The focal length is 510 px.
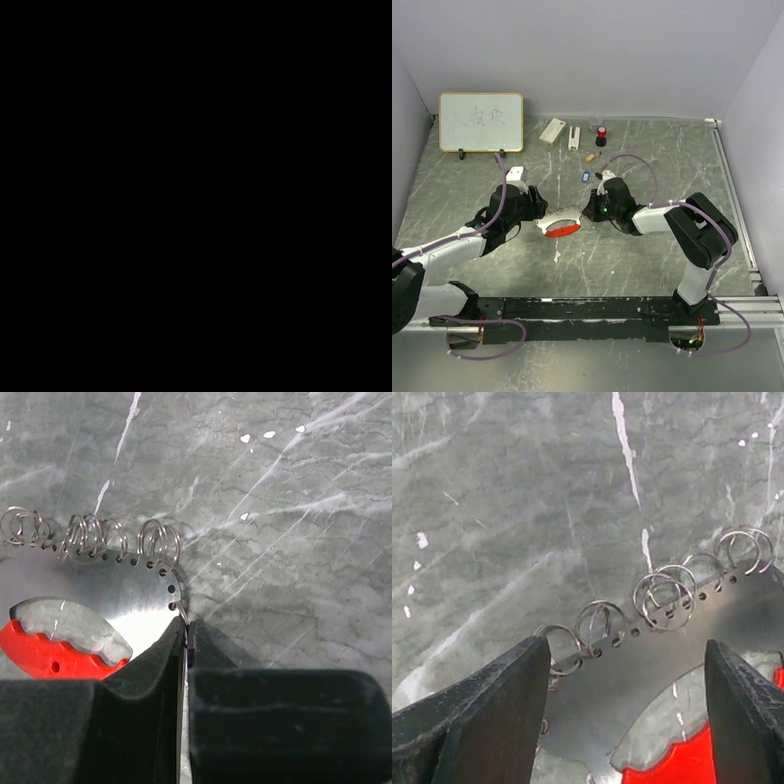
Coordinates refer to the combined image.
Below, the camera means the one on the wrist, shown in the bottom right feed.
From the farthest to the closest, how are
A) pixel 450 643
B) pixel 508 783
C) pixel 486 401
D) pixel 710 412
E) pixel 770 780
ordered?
pixel 710 412 > pixel 486 401 > pixel 450 643 > pixel 508 783 > pixel 770 780

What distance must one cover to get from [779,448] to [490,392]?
159 millimetres

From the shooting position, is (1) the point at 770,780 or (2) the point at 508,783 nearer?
(1) the point at 770,780

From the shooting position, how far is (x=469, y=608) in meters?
0.224

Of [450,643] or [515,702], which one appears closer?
[515,702]

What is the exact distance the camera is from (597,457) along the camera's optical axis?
0.251 meters

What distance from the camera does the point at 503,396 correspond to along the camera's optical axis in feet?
0.800

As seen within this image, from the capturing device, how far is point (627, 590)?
0.243 m

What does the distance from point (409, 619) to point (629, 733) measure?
0.352ft

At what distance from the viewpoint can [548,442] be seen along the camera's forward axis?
0.246 meters

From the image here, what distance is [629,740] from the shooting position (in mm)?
232

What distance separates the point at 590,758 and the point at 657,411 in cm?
17.5

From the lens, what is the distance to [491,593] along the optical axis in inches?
8.95

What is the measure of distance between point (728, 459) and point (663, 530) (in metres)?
0.059

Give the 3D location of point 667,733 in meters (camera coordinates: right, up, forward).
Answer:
(0.038, -0.069, 0.237)

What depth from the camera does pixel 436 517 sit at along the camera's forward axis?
22.7cm

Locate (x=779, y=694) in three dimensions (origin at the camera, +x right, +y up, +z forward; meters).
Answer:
(0.038, -0.021, 0.098)

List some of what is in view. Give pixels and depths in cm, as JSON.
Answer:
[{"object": "flat silvery crescent plate", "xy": [673, 645], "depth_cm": 24.4}]
